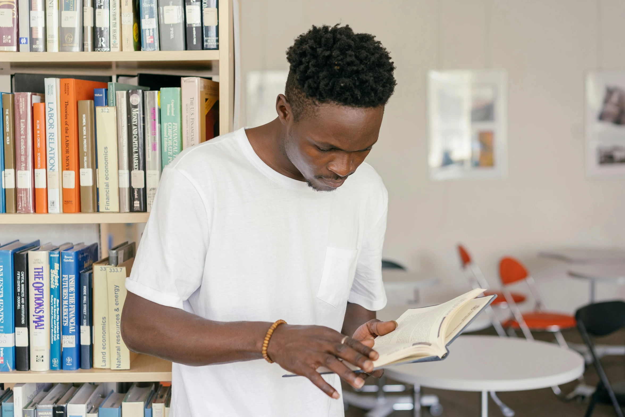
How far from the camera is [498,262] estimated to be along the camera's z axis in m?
5.26

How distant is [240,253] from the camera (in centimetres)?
117

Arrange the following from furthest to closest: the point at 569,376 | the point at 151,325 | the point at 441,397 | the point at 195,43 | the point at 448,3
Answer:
the point at 448,3 → the point at 441,397 → the point at 569,376 → the point at 195,43 → the point at 151,325

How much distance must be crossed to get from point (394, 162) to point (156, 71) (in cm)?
385

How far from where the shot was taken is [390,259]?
5289 mm

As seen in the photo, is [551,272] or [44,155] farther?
[551,272]

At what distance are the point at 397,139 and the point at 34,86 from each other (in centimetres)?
400

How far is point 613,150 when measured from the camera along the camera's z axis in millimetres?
5184

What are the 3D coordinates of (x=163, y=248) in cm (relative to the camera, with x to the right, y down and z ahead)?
(-29, 8, 106)

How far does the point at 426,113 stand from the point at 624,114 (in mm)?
1909

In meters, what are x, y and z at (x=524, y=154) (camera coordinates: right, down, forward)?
(2.07, -0.52, 5.21)

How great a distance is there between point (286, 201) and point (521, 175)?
4542 millimetres

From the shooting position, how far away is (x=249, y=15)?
508 cm

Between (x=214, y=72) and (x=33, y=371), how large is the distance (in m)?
0.97

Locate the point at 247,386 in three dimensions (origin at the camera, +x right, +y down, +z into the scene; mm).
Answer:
(-147, 401, 1205)

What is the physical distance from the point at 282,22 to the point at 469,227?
8.78 feet

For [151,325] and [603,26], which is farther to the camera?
[603,26]

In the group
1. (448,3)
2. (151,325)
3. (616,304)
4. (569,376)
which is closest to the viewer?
(151,325)

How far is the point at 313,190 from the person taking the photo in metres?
1.22

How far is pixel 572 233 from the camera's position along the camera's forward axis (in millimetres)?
5238

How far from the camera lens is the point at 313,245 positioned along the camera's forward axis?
124 cm

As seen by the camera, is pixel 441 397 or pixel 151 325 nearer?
pixel 151 325

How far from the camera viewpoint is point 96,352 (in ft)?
4.70
